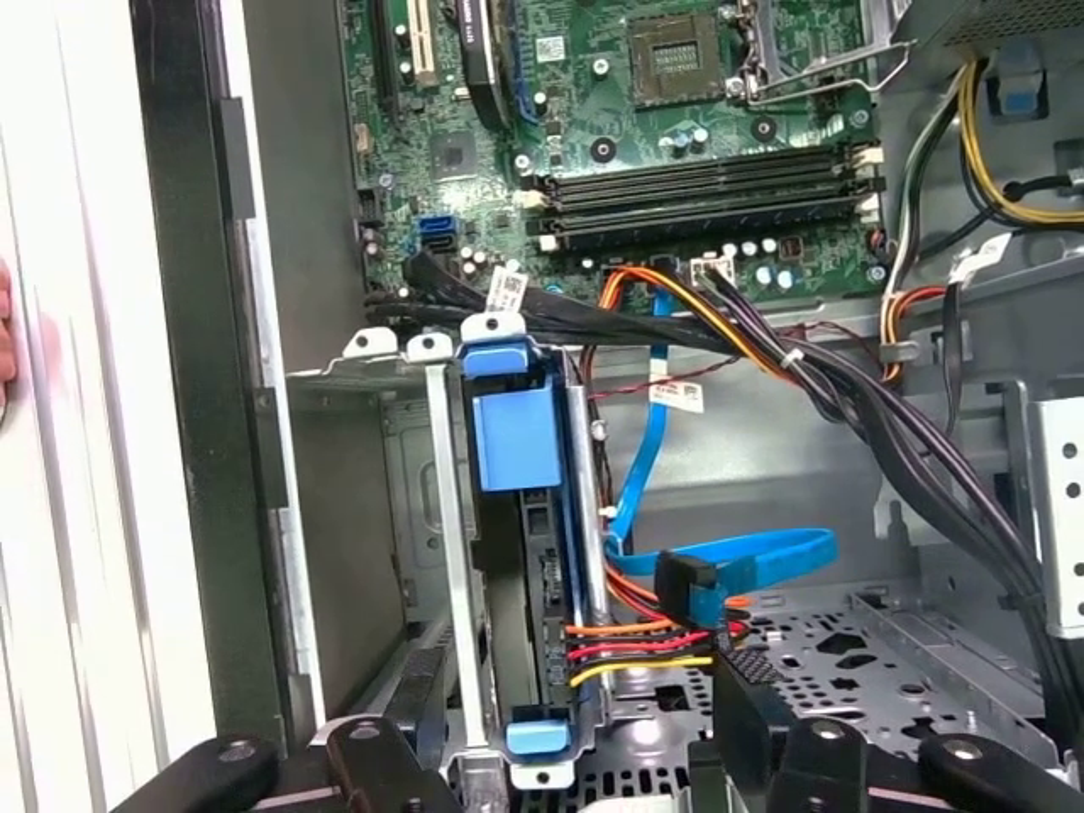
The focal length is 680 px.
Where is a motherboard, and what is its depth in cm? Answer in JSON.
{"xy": [559, 143], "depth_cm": 31.9}
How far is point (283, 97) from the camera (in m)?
0.239
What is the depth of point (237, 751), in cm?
10.1
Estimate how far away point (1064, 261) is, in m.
0.191
